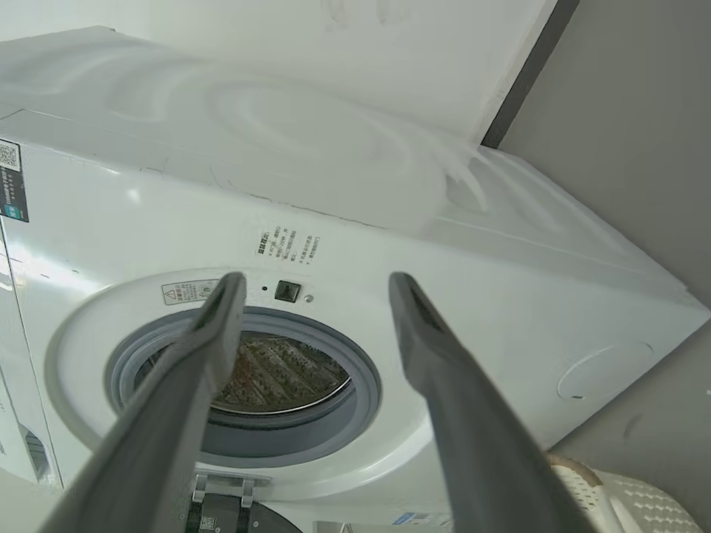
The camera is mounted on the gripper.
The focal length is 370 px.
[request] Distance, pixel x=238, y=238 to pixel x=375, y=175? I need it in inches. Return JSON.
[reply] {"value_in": 7}
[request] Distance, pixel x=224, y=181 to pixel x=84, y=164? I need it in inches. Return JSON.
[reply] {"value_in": 4}
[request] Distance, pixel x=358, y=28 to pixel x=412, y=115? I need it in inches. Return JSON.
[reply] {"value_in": 9}
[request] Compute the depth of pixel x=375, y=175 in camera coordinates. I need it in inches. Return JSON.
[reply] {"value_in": 16}
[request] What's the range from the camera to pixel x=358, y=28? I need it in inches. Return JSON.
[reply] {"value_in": 28}
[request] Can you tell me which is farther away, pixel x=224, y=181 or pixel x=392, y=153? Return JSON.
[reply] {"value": "pixel x=392, y=153"}
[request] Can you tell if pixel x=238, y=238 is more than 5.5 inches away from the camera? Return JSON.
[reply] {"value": true}
